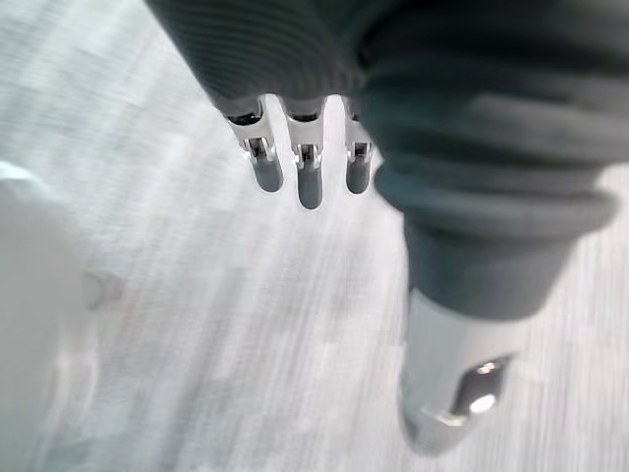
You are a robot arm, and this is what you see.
What's the range from the camera to the point at x=366, y=319? Give it in cm. Number only.
Answer:
69.2
Looking at this photo, is the point at x=511, y=429 or the point at x=208, y=207 farther from where the picture was taken?
Answer:
point at x=511, y=429
For the point at x=66, y=177 and the point at x=255, y=390, which is farther from the camera?
Answer:
point at x=255, y=390
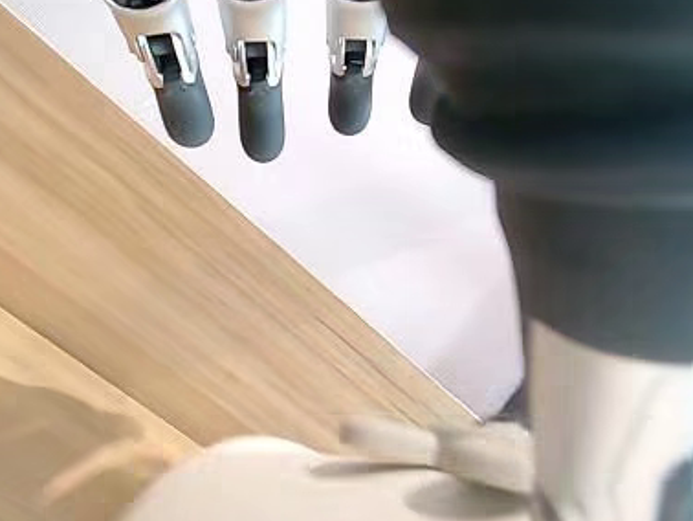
What's the range from the camera to the point at x=519, y=520? Give it in cm. Number only.
Answer:
9.5
Looking at this photo, is the point at x=0, y=189 or the point at x=462, y=173 farther from where the picture was taken?
Answer:
point at x=462, y=173
For the point at x=554, y=488 and the point at x=90, y=338, which is farther from the camera?
Answer:
point at x=90, y=338
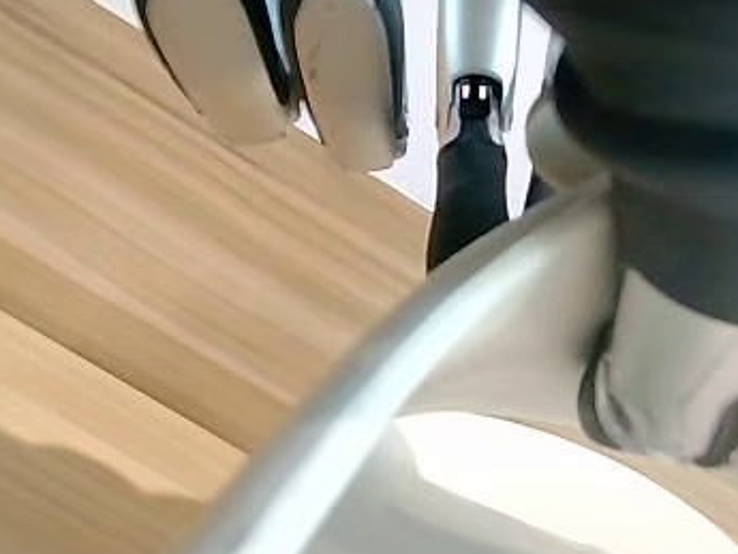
What's the range from the camera to the point at x=221, y=120? Give it in cm. Number only.
Answer:
10.1
Looking at this photo, is the point at x=625, y=345 or the point at x=698, y=478 farther from where the picture was taken?
Answer:
point at x=698, y=478
For the point at x=576, y=398 and the point at x=360, y=546, which is farther from the camera?
Answer:
point at x=360, y=546
